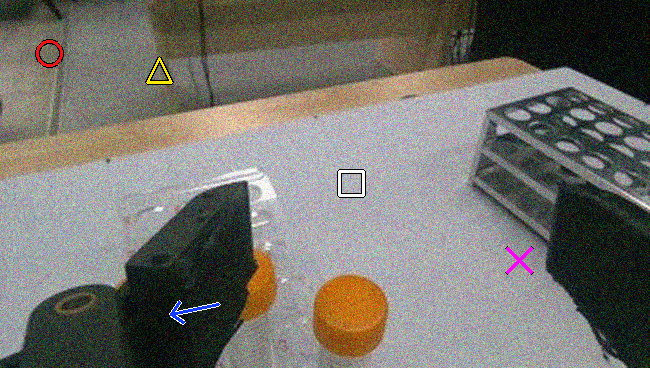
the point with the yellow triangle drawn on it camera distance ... 228.2 centimeters
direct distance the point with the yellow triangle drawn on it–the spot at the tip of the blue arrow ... 244.3 centimeters
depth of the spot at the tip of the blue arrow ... 6.6 centimeters
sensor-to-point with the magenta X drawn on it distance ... 28.9 centimeters
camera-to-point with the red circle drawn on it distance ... 246.1 centimeters
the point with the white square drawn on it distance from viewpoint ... 35.9 centimeters
